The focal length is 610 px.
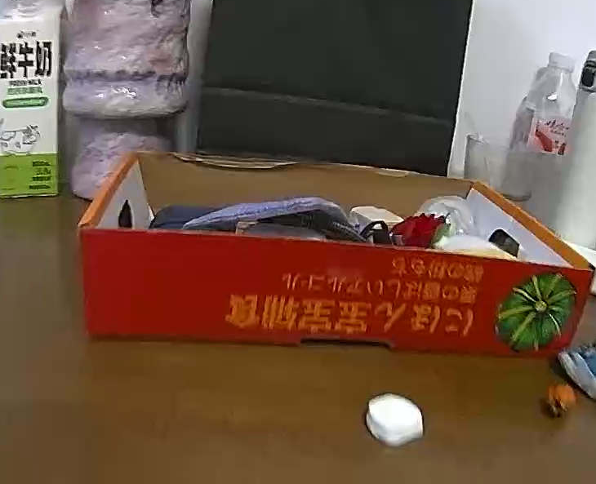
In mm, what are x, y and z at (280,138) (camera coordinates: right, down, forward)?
(-18, -106, 617)

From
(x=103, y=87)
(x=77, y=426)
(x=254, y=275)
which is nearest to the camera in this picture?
(x=77, y=426)

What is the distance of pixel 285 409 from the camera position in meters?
0.311

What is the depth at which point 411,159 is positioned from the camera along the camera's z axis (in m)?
0.619

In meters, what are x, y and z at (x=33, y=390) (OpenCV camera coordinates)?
(-0.145, 0.076, 0.302)

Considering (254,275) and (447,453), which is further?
(254,275)

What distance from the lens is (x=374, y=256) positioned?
355mm

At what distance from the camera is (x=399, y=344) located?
1.253 feet

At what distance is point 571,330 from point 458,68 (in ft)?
1.002

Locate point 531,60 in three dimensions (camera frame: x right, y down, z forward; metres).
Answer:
(0.283, -0.234, 0.694)

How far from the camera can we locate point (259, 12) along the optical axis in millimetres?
580

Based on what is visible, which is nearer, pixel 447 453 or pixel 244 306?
pixel 447 453

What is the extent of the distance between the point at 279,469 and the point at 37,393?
0.139 meters

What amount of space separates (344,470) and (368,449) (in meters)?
0.022

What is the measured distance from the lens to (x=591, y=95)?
0.567 meters

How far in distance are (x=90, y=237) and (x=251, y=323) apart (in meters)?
0.109

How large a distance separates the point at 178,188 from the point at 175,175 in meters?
0.013

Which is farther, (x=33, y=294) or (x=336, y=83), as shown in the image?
(x=336, y=83)

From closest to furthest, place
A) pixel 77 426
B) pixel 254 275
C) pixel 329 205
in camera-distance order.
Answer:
1. pixel 77 426
2. pixel 254 275
3. pixel 329 205

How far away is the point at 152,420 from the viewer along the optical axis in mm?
289

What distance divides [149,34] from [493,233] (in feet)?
1.242

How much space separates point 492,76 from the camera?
703 millimetres

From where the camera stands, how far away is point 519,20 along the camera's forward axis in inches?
26.72
